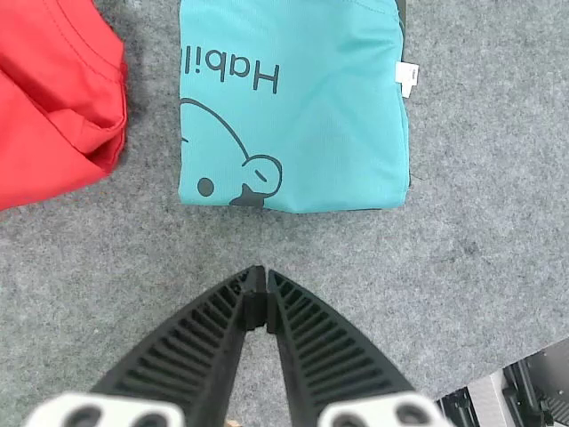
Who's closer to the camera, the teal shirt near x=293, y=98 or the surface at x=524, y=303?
the teal shirt near x=293, y=98
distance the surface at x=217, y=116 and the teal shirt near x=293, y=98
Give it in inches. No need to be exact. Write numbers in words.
two inches
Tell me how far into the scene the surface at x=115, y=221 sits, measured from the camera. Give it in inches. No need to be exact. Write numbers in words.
ten inches
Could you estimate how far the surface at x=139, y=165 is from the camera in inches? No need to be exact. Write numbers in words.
ten inches
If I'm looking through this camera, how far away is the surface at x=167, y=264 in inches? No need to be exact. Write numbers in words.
eleven inches
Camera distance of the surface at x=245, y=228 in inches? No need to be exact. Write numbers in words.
eleven inches
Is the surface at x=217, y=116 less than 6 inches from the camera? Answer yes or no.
no
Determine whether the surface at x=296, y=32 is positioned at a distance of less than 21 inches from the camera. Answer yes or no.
yes
